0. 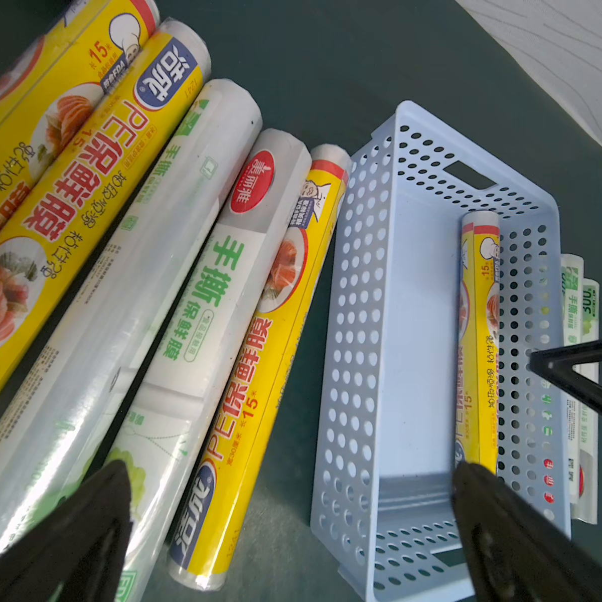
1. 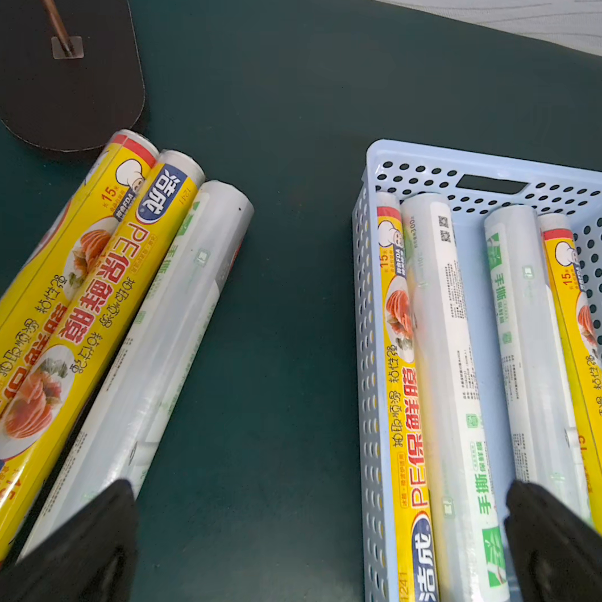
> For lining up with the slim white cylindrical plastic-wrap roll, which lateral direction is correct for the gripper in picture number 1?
right
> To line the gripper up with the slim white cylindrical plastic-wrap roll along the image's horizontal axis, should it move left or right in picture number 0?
left
